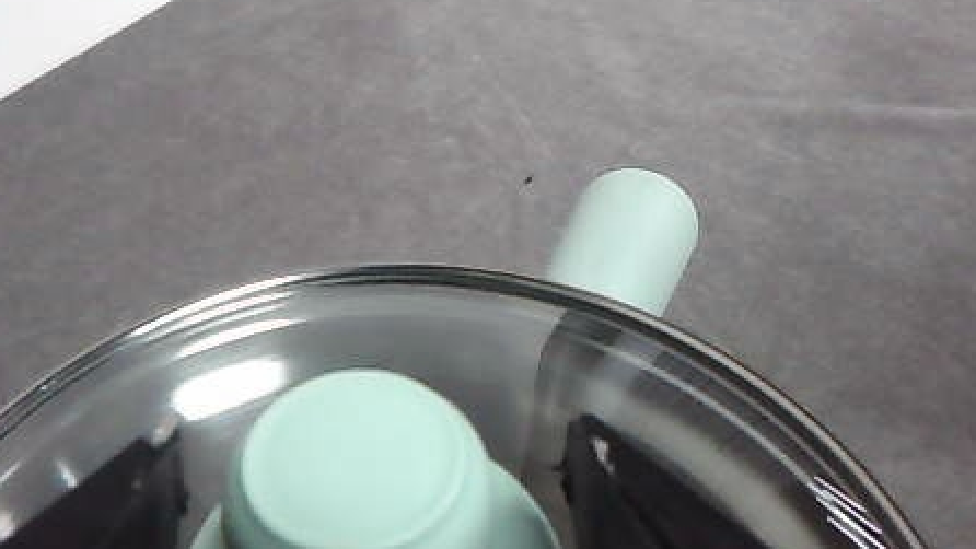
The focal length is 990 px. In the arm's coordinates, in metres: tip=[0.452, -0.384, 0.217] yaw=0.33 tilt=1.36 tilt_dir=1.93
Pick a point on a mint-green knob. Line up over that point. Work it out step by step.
Mint-green knob: at (370, 528)
Spot straight below the gripper: (383, 452)
Error right in the picture ~ -0.001 m
Error up in the picture ~ -0.015 m
Picture right, in the arm's axes = (cos(yaw), sin(yaw)) = (cos(0.33), sin(0.33)) = (0.946, 0.324)
Picture up, in the arm's axes = (-sin(yaw), cos(yaw)) = (-0.324, 0.946)
Move = error right * picture right + error up * picture up = -0.001 * (0.946, 0.324) + (-0.015) * (-0.324, 0.946) = (0.004, -0.015) m
Target = tip + move = (0.452, -0.384) + (0.004, -0.015) = (0.456, -0.399) m
Length of the move = sqrt(0.004**2 + (-0.015)**2) = 0.016 m
Lined up before moving (within 0.02 m)? 0.016 < 0.02, so yes
